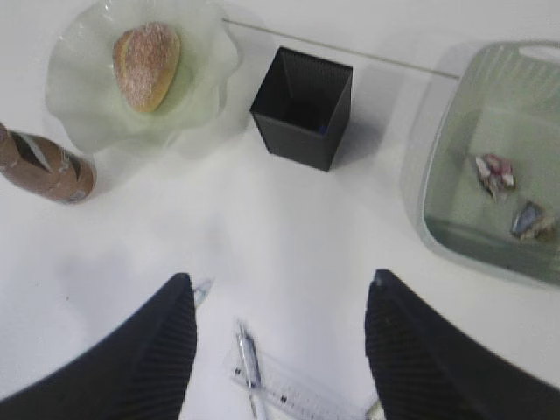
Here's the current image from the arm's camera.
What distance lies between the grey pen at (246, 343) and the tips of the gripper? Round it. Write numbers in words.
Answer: thirteen inches
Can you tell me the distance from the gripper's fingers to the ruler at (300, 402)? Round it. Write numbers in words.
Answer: thirteen inches
